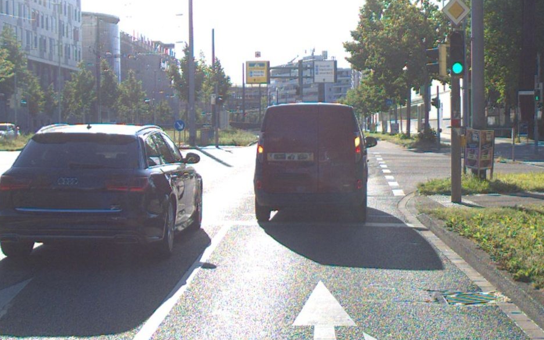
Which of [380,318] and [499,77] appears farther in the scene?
[499,77]

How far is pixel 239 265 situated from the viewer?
33.2 feet

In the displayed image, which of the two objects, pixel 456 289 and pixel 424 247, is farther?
pixel 424 247

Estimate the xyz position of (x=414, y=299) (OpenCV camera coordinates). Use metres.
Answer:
(1.24, 1.07, 8.13)

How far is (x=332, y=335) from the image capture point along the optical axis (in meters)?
6.84

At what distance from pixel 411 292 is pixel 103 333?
2990 millimetres

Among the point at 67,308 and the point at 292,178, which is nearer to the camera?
the point at 67,308

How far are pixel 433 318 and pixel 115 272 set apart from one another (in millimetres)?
3581

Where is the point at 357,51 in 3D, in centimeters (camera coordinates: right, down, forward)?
(609, -808, 6679)

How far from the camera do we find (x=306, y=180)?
45.5 feet

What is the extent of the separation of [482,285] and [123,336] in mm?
3684

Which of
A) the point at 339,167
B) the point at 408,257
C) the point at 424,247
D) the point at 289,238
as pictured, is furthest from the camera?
the point at 339,167

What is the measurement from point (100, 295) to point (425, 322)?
10.0ft

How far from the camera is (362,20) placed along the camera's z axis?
2282 inches

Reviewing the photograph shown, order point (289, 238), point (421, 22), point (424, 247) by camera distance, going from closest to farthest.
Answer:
point (424, 247), point (289, 238), point (421, 22)

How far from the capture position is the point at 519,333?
6.99 m

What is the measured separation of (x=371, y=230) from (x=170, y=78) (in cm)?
5721

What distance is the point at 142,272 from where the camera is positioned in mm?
9708

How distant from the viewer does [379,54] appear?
58140 mm

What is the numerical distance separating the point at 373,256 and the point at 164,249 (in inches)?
97.1

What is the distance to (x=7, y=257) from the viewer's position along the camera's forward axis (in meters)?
9.95

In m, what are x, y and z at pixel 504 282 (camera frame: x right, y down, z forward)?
(2.19, 1.01, 8.81)

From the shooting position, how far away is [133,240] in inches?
363
